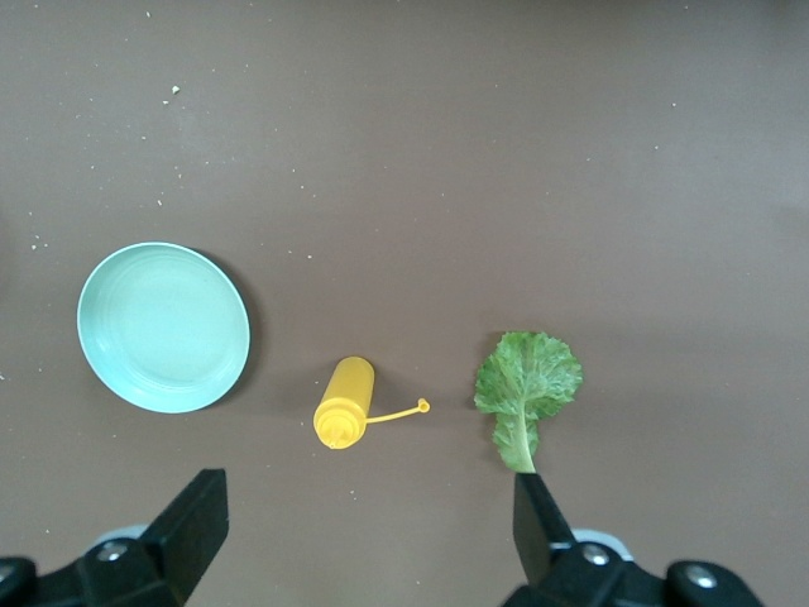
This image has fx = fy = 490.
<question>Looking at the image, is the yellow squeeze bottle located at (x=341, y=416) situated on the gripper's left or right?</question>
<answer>It's left for the yellow squeeze bottle located at (x=341, y=416).</answer>
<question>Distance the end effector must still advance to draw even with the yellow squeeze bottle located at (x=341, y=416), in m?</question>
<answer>That'd be 0.256 metres.</answer>
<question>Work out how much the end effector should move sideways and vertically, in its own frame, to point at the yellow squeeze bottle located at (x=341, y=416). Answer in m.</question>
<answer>The alignment correction needed for the yellow squeeze bottle located at (x=341, y=416) in the gripper's frame is 0.044 metres left and 0.067 metres down.</answer>
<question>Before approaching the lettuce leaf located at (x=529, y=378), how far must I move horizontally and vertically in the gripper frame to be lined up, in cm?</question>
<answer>To line the gripper up with the lettuce leaf located at (x=529, y=378) in its own frame, it should move 15.3 centimetres right and 6.9 centimetres down.</answer>
